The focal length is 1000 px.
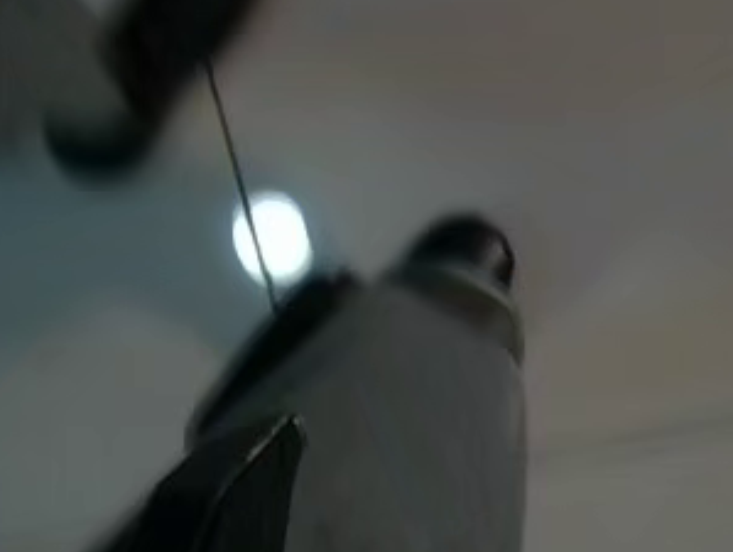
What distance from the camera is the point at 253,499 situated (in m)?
0.100

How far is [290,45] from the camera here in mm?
642

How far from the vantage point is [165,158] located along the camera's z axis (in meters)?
0.660

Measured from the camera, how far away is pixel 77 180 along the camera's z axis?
66.8 cm

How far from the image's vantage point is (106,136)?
2.154 feet

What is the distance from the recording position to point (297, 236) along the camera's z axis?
0.662 meters

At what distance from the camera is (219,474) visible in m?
0.095

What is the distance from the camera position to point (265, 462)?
10.4 cm
